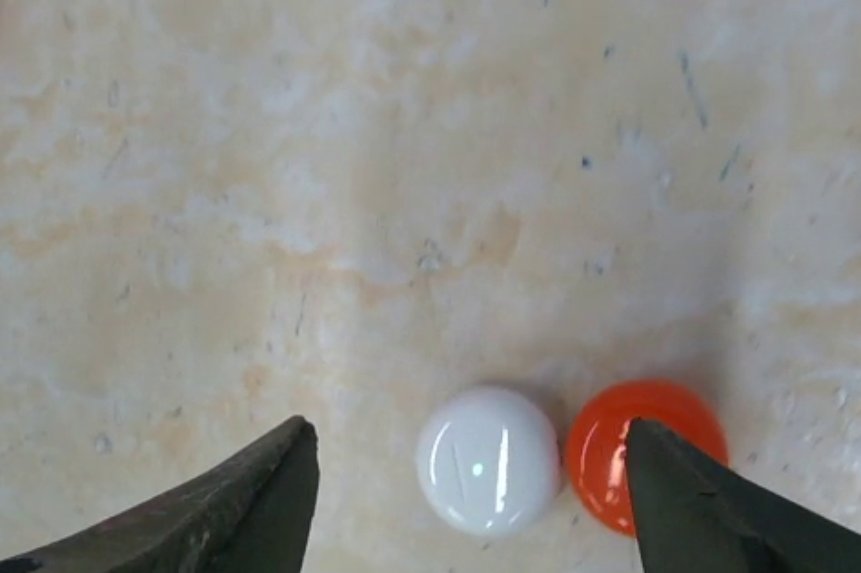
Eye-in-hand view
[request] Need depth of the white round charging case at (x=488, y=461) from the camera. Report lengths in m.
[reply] 0.226
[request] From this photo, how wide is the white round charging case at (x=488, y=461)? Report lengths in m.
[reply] 0.047
